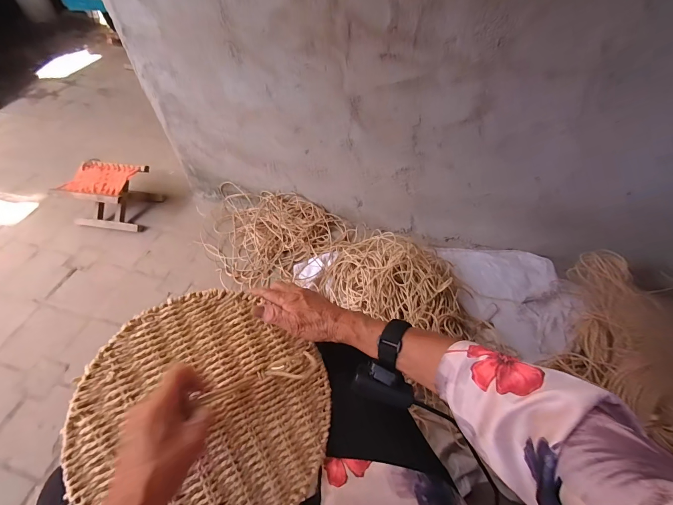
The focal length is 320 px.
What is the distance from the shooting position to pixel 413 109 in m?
0.91

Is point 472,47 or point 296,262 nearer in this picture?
point 472,47

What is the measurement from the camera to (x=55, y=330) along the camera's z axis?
1.06 m

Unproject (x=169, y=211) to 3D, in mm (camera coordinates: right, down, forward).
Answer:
(-739, -181, 1399)

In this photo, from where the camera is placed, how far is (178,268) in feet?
3.96

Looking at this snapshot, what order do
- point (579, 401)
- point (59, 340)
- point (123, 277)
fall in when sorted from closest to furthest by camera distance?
1. point (579, 401)
2. point (59, 340)
3. point (123, 277)

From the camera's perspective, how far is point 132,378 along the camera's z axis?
1.176 ft

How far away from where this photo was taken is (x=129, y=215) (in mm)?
1348

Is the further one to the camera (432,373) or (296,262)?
(296,262)

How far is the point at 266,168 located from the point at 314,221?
27.7 cm

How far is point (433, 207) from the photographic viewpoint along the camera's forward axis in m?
1.20

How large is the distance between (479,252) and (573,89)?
0.60 meters

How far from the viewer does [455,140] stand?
3.179 ft

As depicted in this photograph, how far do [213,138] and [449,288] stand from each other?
1.01 m

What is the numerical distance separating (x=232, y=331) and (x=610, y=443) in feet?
1.24

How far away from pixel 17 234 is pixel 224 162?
3.110ft

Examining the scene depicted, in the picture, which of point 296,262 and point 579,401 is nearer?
point 579,401

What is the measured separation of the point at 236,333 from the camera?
41.0 centimetres

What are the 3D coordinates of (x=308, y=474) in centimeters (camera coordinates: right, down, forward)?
(-3.4, 26.9, 38.3)

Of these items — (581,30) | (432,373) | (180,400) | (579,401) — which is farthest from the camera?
(581,30)

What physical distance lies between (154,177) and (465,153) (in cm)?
141.7

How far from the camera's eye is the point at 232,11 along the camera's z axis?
824 mm

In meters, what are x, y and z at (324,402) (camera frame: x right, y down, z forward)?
(-0.016, 0.197, 0.415)
